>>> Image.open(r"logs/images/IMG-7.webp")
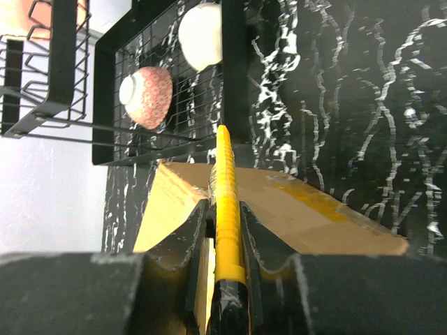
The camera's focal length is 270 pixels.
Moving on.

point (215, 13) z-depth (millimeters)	371
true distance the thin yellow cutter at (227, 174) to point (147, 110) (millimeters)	382
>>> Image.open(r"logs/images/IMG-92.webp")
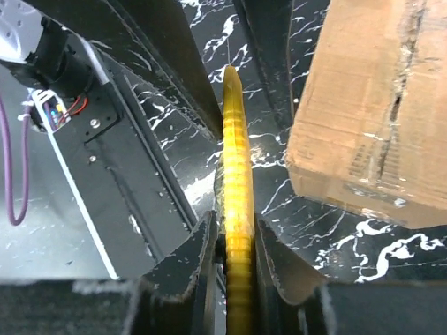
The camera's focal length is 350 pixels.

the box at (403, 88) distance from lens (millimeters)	261
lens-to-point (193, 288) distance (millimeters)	68
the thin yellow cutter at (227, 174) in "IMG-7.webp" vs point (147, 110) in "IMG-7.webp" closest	thin yellow cutter at (227, 174) in "IMG-7.webp"
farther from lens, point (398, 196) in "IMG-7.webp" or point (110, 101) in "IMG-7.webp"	point (110, 101) in "IMG-7.webp"
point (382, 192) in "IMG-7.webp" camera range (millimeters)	262
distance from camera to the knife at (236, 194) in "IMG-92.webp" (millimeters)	114
